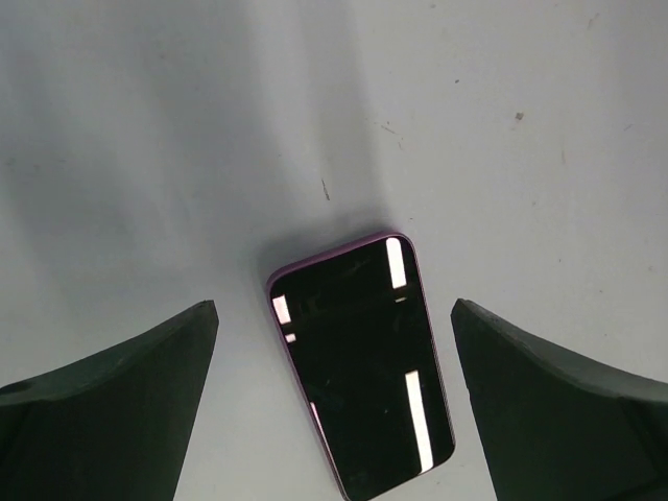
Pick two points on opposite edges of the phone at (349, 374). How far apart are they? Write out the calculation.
Actual size: about 7.1 cm
Edges: (303, 391), (433, 344)
Size in pixels = sqrt((433 - 303)^2 + (391 - 344)^2) = 138 px
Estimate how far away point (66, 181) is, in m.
0.150
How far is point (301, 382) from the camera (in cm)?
19.4
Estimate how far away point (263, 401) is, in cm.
19.7
